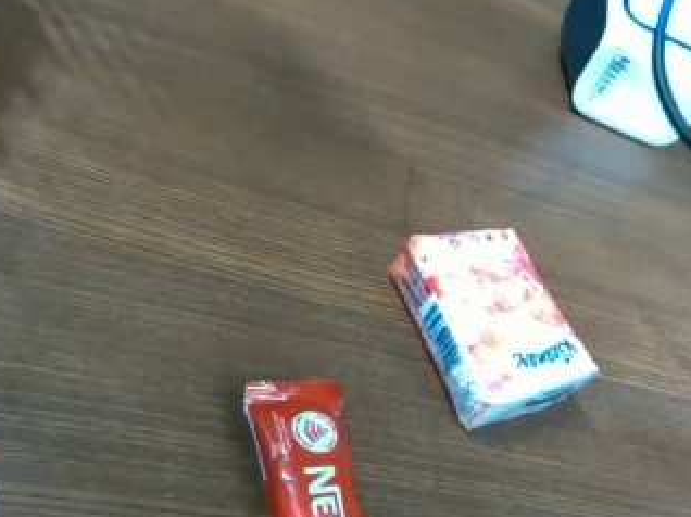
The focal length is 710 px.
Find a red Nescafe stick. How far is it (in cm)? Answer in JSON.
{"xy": [292, 409], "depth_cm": 22.2}
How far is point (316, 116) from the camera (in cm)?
35.3
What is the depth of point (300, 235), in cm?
29.3
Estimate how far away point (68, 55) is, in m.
0.311
